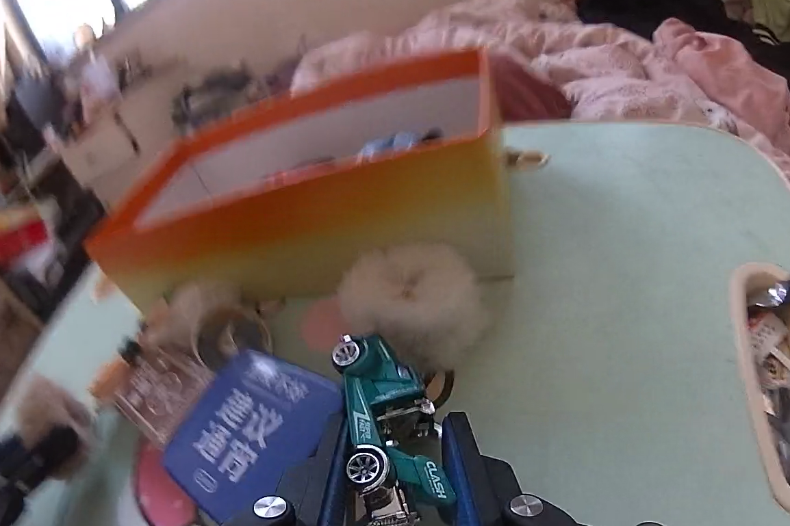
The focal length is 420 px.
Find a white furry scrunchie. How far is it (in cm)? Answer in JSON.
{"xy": [416, 295], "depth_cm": 14.6}
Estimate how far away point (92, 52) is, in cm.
88.7
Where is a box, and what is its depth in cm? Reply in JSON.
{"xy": [268, 203], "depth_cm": 15.7}
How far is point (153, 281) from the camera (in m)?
0.214
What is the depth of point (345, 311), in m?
0.159
